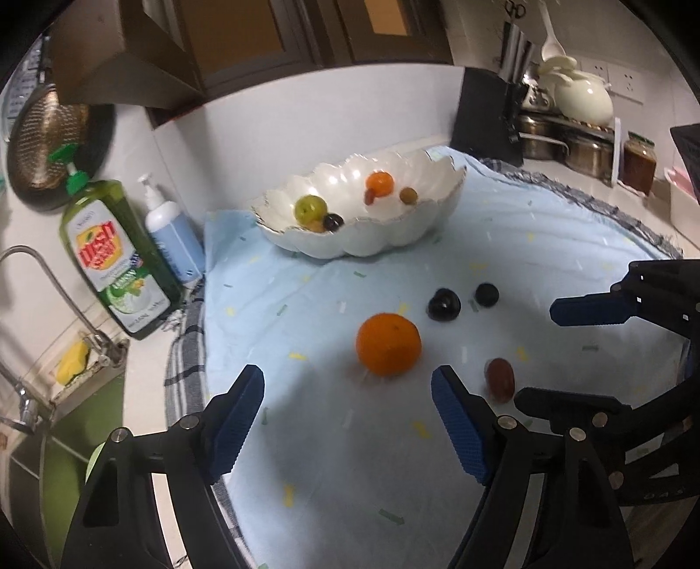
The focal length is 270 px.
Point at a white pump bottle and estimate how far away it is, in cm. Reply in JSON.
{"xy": [173, 237], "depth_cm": 30.3}
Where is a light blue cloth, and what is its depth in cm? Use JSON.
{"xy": [298, 307], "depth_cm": 26.0}
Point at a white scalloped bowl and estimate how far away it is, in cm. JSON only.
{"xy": [394, 239], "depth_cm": 26.0}
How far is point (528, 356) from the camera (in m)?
0.163
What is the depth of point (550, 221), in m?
0.276
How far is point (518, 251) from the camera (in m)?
0.248
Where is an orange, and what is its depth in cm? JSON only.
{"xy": [388, 344], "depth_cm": 17.0}
